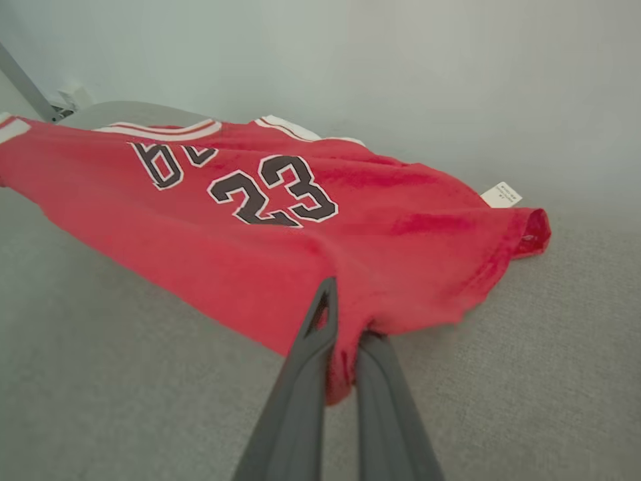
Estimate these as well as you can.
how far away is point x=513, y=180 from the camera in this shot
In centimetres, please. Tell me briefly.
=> I'd say 53.5cm.
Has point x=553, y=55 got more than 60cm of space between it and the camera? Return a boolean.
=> False
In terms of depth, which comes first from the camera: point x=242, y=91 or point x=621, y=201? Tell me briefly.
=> Looks like point x=621, y=201.
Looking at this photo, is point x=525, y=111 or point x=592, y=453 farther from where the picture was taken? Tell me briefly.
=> Point x=525, y=111 is further.
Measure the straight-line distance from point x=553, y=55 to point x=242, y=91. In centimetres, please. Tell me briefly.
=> ~56.4cm
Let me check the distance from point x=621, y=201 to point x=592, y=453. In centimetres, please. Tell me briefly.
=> Around 45.8cm, point to point.
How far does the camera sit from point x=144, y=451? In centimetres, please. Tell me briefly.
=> 20.8cm, roughly.
